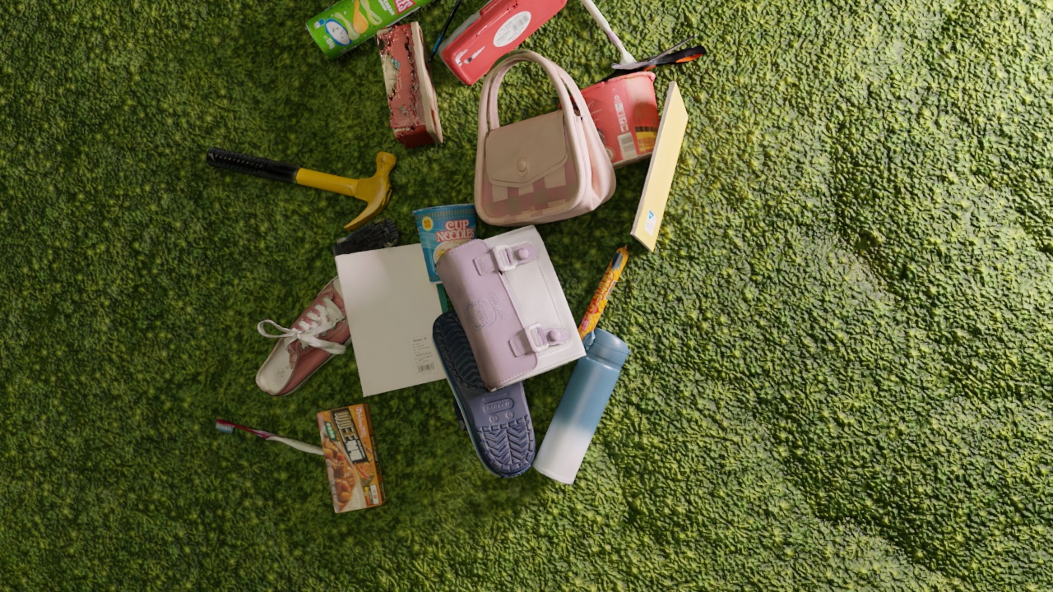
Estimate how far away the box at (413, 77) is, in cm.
112.2
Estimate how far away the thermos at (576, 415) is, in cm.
107.4
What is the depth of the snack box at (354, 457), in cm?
113.6
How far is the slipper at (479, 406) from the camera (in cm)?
108.1
